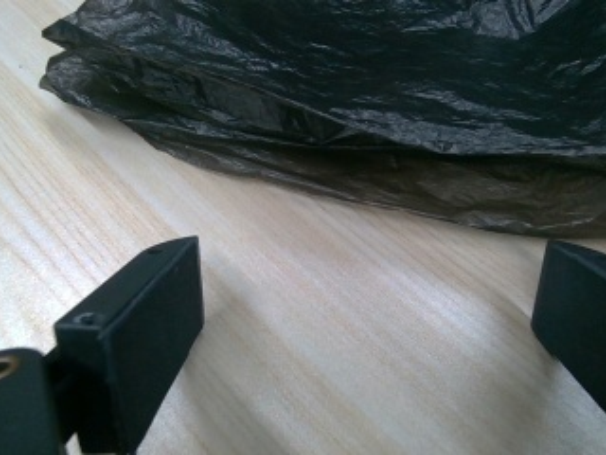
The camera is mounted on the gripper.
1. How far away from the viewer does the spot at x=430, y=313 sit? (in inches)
4.0 in
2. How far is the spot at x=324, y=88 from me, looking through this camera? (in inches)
4.1 in
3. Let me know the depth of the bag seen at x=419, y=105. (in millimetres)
99 mm
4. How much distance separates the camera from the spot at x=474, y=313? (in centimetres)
10.1 cm
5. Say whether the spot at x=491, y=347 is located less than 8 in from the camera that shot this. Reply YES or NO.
YES
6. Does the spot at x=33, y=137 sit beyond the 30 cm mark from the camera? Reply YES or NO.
NO
